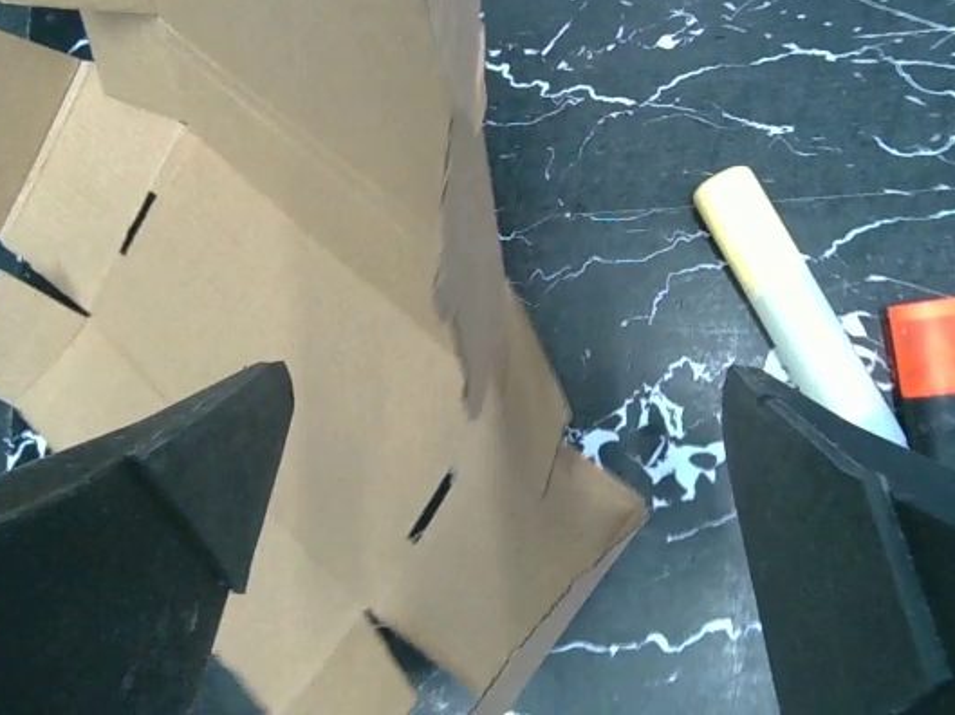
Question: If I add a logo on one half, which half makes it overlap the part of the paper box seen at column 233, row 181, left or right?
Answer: left

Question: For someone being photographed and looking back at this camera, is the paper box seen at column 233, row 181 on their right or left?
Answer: right

